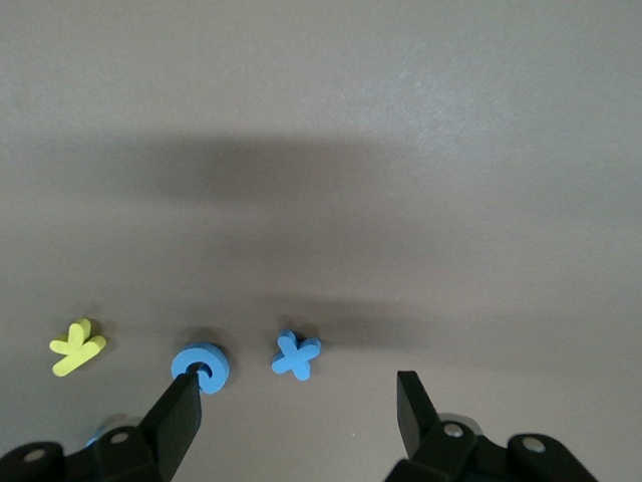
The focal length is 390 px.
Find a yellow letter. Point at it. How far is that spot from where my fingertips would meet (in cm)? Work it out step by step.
Where the fingertips would meet: at (297, 384), depth ~ 16.4 cm
Yellow letter: at (75, 345), depth ~ 22.0 cm
Forward = object depth - fingertip depth = 22.0 - 16.4 = 5.6 cm
Right of the fingertips ~ -13.0 cm
Down from the fingertips ~ -0.1 cm
Distance = sqrt(forward**2 + right**2 + down**2) = sqrt(5.6**2 + (-13.0)**2 + (-0.1)**2) = 14.2 cm
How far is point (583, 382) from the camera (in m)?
0.221
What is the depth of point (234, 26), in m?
0.181
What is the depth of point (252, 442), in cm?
24.1
